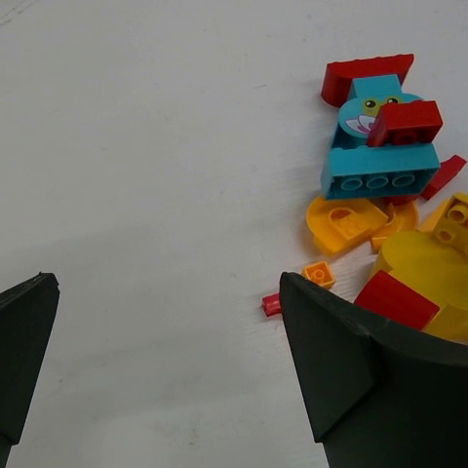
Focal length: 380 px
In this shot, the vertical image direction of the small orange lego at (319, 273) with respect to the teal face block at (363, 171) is down.
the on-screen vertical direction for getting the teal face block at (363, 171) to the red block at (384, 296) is down
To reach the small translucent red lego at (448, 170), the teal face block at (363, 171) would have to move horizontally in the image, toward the right.
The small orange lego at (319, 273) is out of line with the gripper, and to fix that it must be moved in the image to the left.
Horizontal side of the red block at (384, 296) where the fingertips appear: left
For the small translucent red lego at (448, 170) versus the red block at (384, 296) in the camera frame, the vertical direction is up.
